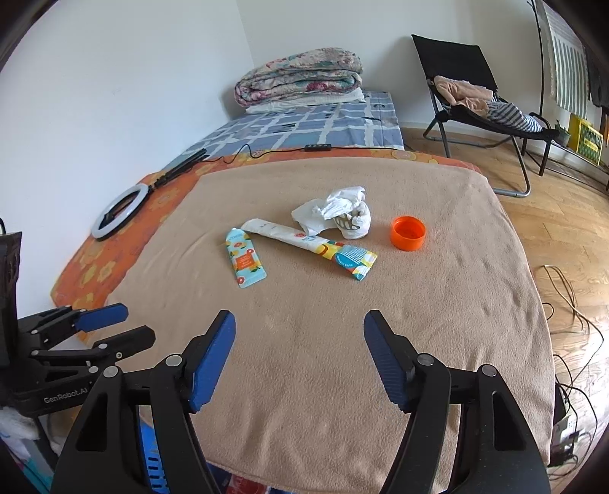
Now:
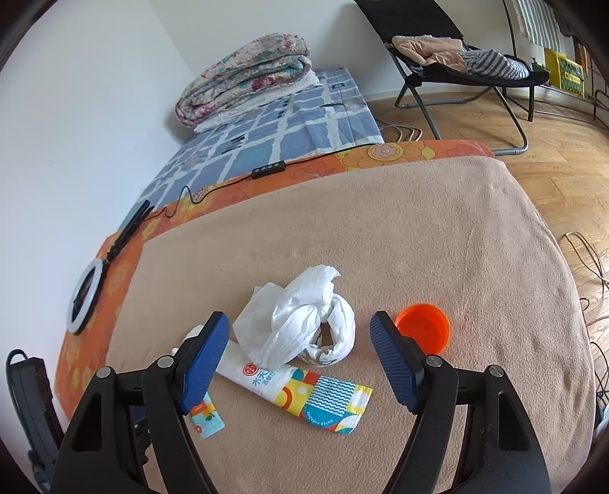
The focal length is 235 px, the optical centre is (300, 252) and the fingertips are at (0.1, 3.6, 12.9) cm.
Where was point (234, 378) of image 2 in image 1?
[285, 240]
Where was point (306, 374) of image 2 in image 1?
[336, 242]
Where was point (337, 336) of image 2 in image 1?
[360, 221]
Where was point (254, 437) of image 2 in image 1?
[289, 282]
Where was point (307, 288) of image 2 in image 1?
[348, 190]
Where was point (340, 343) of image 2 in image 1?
[360, 226]
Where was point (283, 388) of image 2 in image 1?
[322, 244]
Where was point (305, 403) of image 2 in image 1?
[336, 252]
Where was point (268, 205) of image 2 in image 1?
[318, 164]
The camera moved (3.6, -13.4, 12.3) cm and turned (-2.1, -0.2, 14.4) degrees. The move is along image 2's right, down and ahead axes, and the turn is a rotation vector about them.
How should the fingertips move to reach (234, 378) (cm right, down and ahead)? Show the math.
Match in image 1: (285, 240)
Lens distortion: too large to triangulate
Depth by eye: about 17.7 cm
Right of the camera: about -5.7 cm
Down from the camera: about 11.0 cm
Offset = (right, down, depth) - fingertips = (-5.7, 11.0, 17.7) - (0.1, 3.6, 12.9) = (-5.8, 7.4, 4.8) cm
Would the fingertips close on that exact spot? no
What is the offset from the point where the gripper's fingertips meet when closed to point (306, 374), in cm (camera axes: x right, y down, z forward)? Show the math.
Match in image 1: (336, 242)
Lens distortion: too large to triangulate
Depth by eye: about 17.2 cm
Right of the camera: about 0.5 cm
Down from the camera: about 9.9 cm
Offset = (right, down, depth) - fingertips = (0.5, 9.9, 17.2) - (0.1, 3.6, 12.9) = (0.4, 6.3, 4.3) cm
Would the fingertips close on that exact spot? no
